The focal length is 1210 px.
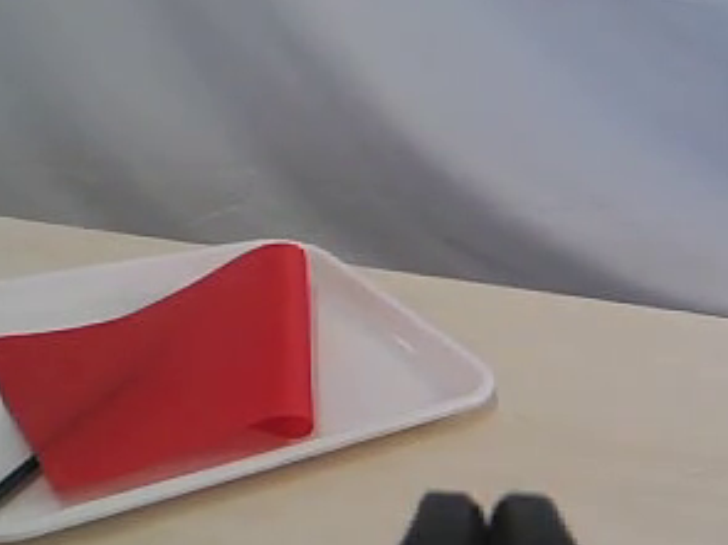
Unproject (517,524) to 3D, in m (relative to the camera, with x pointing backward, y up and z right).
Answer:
(-0.111, -0.023, 0.014)

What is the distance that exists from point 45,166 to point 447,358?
81.4 cm

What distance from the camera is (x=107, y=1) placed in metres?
1.21

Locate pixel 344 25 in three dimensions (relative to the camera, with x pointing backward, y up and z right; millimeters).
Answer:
(-1203, 243, -19)

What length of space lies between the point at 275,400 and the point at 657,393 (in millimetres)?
207

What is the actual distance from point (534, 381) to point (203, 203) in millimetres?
762

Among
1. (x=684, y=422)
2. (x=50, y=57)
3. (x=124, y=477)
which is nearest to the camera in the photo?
(x=124, y=477)

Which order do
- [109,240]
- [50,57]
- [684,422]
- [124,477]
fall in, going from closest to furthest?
[124,477]
[684,422]
[109,240]
[50,57]

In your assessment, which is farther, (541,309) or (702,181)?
(702,181)

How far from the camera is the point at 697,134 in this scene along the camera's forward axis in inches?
48.58

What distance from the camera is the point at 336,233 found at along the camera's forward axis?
51.89 inches

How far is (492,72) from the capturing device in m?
1.22

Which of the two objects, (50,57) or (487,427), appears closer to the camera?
(487,427)

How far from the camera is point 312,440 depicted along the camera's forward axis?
1.729ft

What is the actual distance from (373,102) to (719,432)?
28.23 inches

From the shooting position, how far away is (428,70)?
1.22 meters

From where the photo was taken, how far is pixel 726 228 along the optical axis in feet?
4.21

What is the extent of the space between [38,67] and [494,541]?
121.2 centimetres

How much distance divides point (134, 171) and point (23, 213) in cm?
13.3

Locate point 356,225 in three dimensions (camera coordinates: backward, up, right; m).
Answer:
(-1.311, 0.050, -0.008)

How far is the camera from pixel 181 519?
0.48 metres

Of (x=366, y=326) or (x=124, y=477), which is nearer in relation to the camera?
(x=124, y=477)

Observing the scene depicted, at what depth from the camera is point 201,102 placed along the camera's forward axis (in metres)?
1.25
